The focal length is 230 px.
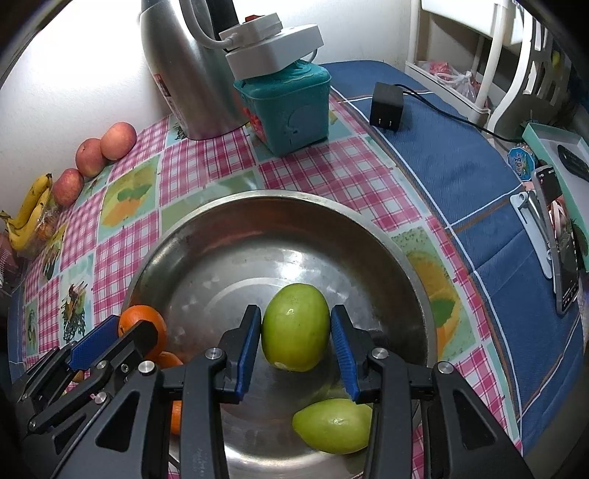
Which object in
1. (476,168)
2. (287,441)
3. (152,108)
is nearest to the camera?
(287,441)

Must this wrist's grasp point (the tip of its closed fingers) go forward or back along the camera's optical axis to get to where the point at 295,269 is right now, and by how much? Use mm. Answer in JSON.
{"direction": "forward", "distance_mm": 45}

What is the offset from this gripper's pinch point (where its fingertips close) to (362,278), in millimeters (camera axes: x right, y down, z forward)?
(49, -18, 28)

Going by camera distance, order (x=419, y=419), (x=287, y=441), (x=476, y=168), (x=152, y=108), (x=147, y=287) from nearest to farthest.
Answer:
(x=419, y=419) → (x=287, y=441) → (x=147, y=287) → (x=476, y=168) → (x=152, y=108)

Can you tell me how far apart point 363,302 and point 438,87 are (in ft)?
1.48

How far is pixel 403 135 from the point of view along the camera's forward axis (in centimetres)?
22.2

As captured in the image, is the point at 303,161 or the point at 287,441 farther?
the point at 303,161

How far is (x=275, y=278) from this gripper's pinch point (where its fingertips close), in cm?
5.1

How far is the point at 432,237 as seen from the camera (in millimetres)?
170

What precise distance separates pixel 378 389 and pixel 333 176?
7.38 inches

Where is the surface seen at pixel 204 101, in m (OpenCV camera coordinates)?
(-0.109, -0.185, 0.213)

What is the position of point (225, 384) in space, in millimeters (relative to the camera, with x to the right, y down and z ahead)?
(-23, 45, 66)

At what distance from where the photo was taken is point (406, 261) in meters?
0.13

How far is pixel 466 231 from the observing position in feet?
0.55

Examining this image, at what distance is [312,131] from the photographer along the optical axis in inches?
8.28

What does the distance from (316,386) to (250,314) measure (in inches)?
3.13

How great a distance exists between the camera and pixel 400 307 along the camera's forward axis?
0.443ft

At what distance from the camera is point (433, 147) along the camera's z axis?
0.692 ft

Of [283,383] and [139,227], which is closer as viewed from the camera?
[283,383]

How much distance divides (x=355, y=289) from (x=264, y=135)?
17.0 cm

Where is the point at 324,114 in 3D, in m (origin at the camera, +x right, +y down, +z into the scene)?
(0.031, -0.140, 0.196)

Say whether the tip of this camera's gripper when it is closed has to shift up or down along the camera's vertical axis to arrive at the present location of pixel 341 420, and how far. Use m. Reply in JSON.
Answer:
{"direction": "down", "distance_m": 0.058}

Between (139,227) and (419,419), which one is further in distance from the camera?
(139,227)

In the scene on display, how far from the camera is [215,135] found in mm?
258

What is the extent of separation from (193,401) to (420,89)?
47.0cm

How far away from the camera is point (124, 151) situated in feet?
0.94

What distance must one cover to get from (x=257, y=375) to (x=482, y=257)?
22.0 cm
